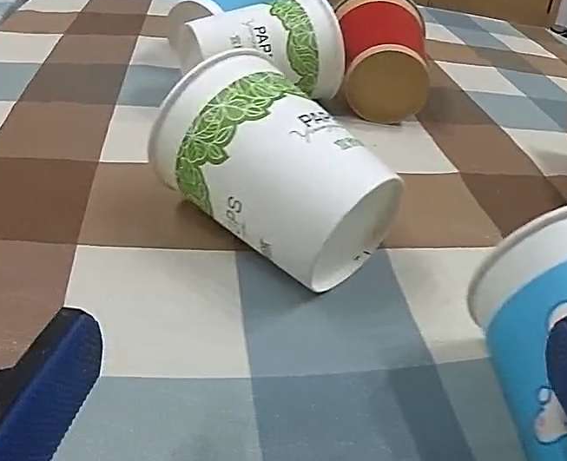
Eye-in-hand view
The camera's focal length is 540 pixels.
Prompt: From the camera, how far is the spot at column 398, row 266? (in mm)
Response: 255 mm

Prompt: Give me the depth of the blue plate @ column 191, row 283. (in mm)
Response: not in frame

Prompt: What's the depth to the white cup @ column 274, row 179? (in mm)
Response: 212 mm

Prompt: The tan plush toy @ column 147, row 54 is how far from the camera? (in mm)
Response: not found

